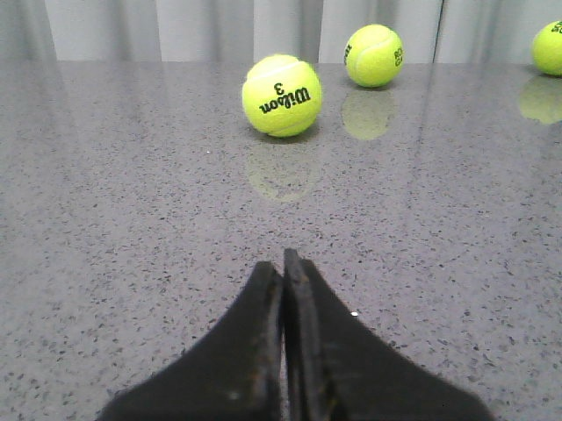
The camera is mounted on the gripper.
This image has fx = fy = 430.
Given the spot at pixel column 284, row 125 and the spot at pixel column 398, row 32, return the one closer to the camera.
the spot at pixel column 284, row 125

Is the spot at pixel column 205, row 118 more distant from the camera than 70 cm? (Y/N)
N

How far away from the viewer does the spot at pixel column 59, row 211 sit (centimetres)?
27.0 cm

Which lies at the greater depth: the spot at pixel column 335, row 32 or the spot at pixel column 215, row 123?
the spot at pixel column 335, row 32

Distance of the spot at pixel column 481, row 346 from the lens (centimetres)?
17.7 cm

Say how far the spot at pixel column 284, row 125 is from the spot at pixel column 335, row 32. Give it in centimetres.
31.3 cm

